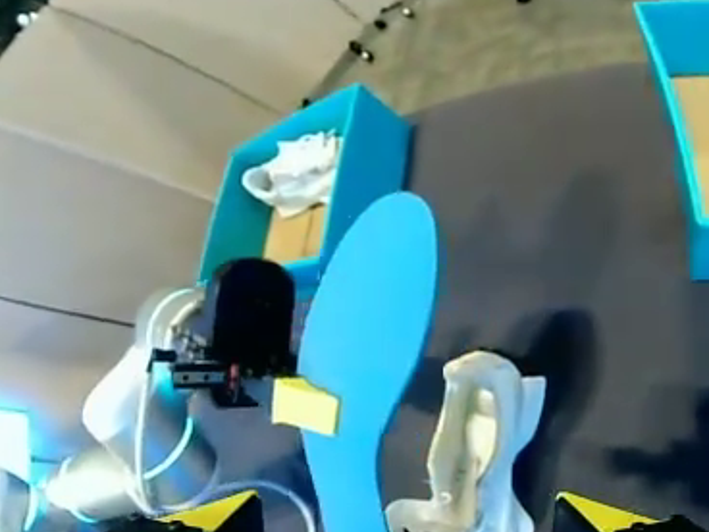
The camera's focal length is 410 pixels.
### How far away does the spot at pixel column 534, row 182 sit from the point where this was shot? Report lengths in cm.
49.2 centimetres

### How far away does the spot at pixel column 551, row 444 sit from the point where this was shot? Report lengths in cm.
37.0 centimetres

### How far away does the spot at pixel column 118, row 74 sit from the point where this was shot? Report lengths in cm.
162.7 centimetres

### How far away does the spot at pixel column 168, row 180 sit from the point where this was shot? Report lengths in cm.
174.3 centimetres

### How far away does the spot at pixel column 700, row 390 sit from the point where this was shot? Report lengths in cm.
27.9 centimetres

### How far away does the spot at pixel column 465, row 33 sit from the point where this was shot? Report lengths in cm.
186.1 centimetres

